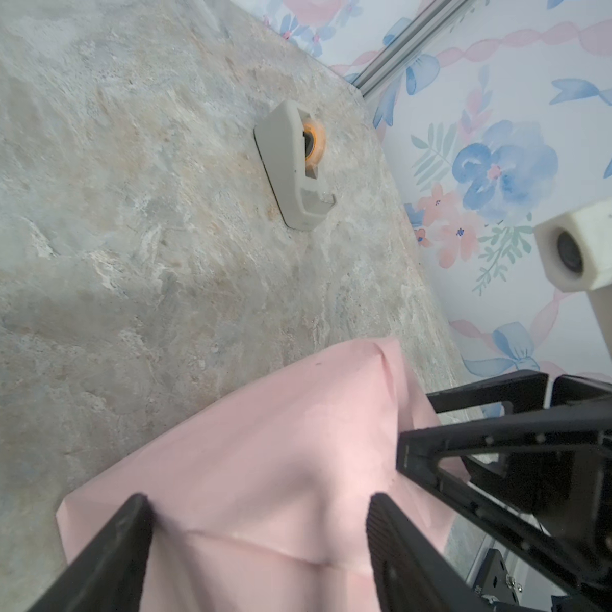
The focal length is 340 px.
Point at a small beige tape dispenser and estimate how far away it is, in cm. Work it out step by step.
Position in the image: (285, 158)
Edges: (267, 176), (323, 156)
Size in the image = sqrt((323 - 267)^2 + (176 - 156)^2) = 59 px
Physical size: about 6.1 cm
Distance = focal length * physical size / size in the image = 340 * 6.1 / 59 = 35.2 cm
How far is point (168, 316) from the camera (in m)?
0.242
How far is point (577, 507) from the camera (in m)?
0.123
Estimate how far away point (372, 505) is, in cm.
9.0
